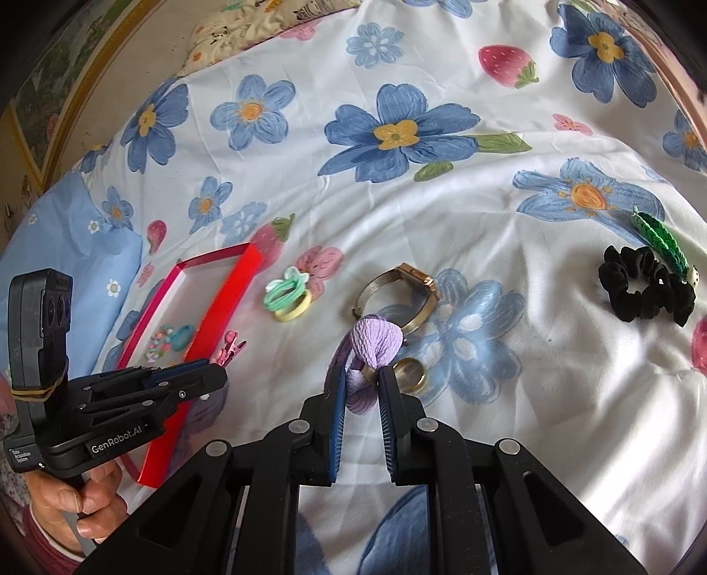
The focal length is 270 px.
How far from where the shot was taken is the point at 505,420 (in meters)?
0.118

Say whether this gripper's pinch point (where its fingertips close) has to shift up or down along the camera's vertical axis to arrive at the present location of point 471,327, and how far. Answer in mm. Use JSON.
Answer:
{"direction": "up", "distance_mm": 21}

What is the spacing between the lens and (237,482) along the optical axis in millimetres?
63

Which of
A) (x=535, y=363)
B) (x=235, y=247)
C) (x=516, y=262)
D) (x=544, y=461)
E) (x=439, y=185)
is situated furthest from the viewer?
(x=235, y=247)

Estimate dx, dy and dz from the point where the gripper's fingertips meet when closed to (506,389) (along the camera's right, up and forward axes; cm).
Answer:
(8.1, -1.1, 0.0)

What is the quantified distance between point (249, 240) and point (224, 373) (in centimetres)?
28.4

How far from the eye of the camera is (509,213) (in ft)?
0.634

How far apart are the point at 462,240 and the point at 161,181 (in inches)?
27.19

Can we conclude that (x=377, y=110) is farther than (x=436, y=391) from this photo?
Yes

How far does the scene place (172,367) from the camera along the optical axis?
0.542ft

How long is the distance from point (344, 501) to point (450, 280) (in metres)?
0.164

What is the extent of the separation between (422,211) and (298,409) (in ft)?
0.688

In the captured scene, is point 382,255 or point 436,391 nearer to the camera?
point 436,391

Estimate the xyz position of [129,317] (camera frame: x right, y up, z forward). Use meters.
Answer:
(-0.532, -0.034, 0.465)

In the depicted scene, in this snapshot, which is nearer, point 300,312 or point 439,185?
point 300,312

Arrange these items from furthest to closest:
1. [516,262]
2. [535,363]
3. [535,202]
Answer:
[535,202], [516,262], [535,363]

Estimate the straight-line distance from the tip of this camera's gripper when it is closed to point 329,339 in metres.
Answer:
0.084

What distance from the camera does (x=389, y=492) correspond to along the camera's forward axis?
0.115 meters

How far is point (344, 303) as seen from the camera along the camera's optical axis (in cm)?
22.8

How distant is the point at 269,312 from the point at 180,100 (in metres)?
0.547

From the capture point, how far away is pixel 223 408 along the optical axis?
0.195 m

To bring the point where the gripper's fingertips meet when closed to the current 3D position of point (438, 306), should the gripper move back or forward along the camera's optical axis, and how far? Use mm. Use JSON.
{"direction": "forward", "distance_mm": 56}

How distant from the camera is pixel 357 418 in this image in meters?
0.155

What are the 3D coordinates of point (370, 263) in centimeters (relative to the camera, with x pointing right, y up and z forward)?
(1.1, 3.5, 24.2)

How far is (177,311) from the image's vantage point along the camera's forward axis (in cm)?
33.5

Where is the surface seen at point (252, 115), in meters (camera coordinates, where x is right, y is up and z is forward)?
(-0.208, 0.371, 0.414)

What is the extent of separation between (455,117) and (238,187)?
440 mm
